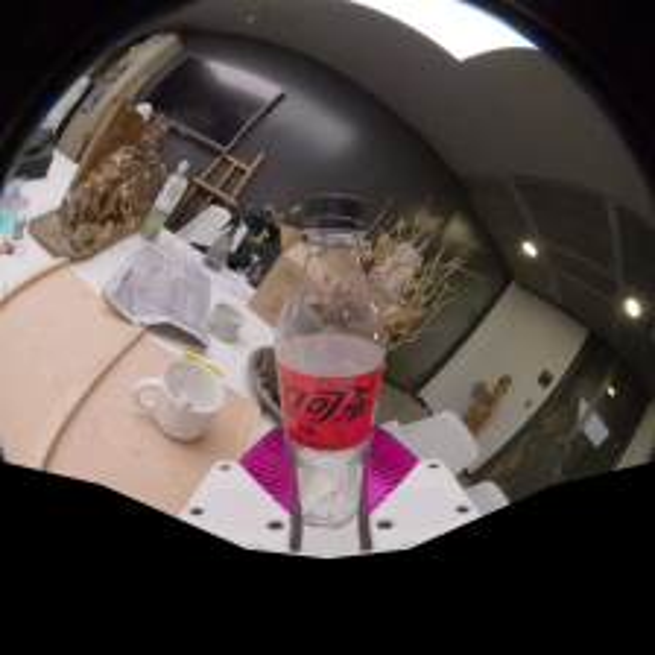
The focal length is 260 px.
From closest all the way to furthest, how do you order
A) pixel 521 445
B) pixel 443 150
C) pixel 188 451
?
pixel 188 451 → pixel 443 150 → pixel 521 445

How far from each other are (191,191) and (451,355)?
13.714 ft

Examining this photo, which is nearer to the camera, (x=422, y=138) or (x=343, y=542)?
(x=343, y=542)

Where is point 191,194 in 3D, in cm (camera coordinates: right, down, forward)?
(-132.6, -126.9, 195.4)

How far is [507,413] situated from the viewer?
104.00 inches

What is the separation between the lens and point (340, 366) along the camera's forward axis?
9.2 cm

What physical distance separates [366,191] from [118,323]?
2501 millimetres

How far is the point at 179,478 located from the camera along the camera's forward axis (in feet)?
0.79

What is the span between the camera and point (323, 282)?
0.09 m

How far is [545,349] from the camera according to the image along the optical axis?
2.53 meters

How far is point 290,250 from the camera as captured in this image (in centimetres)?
79.5

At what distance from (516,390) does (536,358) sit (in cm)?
54.4

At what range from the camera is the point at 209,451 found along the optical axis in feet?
1.02

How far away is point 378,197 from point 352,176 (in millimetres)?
349

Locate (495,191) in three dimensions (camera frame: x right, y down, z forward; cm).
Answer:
(178.5, -144.2, 199.5)

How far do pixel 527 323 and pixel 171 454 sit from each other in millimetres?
4158

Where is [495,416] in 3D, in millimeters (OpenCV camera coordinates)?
(2272, 1236, 2770)

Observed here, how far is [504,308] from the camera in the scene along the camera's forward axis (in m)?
3.38

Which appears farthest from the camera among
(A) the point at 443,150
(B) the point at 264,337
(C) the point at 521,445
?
(C) the point at 521,445

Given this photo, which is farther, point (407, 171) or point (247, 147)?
point (407, 171)

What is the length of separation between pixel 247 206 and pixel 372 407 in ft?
8.15

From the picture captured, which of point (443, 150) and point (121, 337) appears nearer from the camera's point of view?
point (121, 337)

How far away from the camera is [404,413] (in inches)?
125.90
